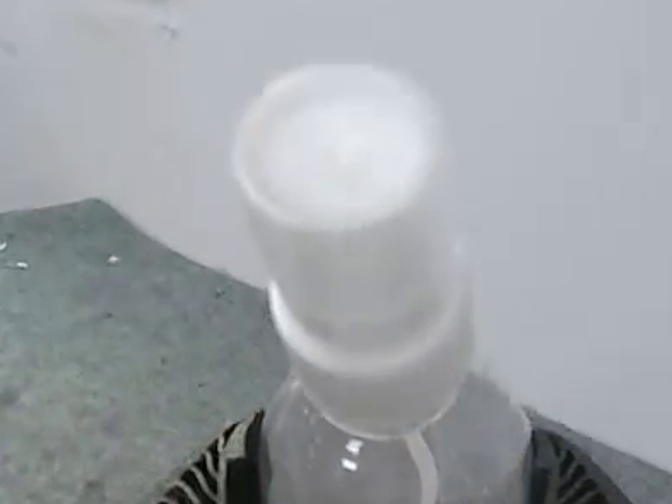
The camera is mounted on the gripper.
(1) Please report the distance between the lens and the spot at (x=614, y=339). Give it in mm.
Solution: 450 mm.
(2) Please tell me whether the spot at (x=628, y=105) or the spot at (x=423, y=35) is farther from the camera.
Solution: The spot at (x=423, y=35).
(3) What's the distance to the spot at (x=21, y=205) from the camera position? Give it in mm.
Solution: 855 mm.
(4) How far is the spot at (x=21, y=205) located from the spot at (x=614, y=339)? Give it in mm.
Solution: 648 mm.
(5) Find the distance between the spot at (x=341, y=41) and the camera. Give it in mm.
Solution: 536 mm.
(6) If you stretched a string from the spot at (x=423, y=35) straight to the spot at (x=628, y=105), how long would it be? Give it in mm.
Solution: 142 mm.
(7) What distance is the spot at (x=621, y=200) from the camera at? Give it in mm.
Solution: 428 mm.
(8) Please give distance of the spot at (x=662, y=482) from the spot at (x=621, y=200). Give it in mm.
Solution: 170 mm.
